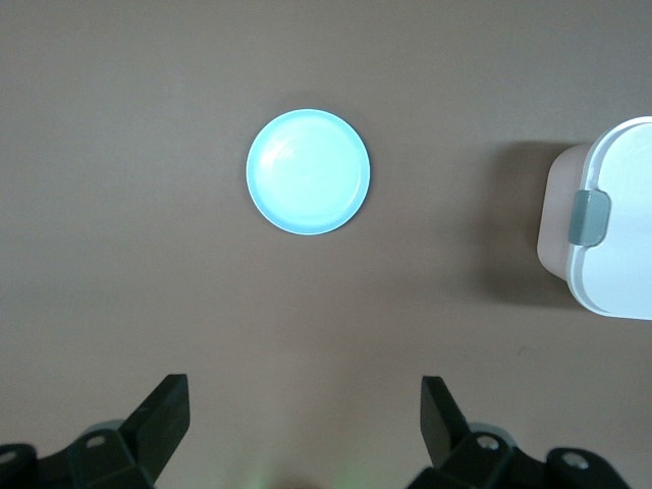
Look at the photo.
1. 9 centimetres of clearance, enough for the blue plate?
No
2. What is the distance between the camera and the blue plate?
Around 59.8 centimetres
